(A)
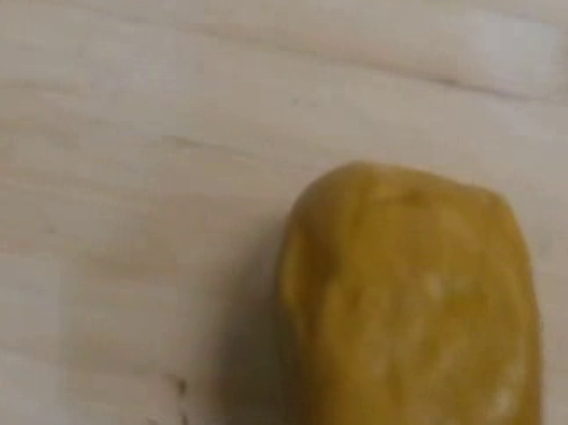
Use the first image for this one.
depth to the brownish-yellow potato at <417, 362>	20.5 cm.
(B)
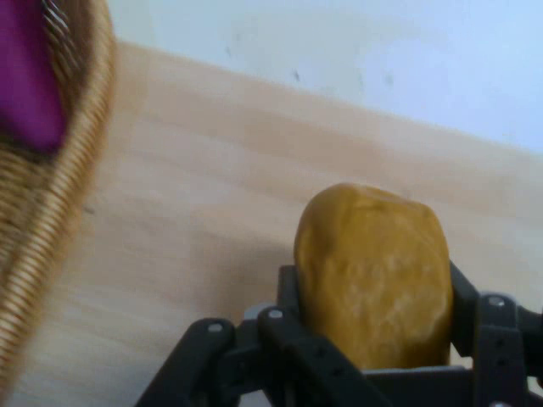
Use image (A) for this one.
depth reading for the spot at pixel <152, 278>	25.9 cm.
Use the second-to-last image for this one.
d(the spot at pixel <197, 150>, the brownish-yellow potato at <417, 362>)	9.5 cm.
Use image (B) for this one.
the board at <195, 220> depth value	26.9 cm.
